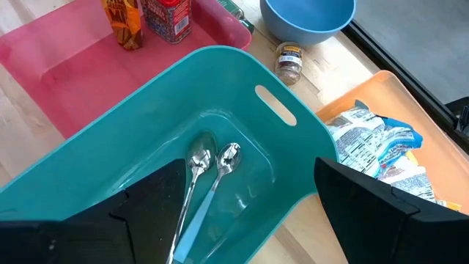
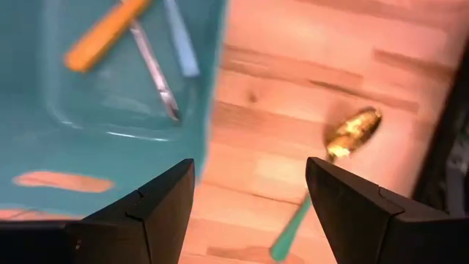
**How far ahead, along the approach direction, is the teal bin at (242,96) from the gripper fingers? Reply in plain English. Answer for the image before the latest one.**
19.7 centimeters.

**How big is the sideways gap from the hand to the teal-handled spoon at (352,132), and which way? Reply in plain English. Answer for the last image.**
Around 11.3 centimeters right.

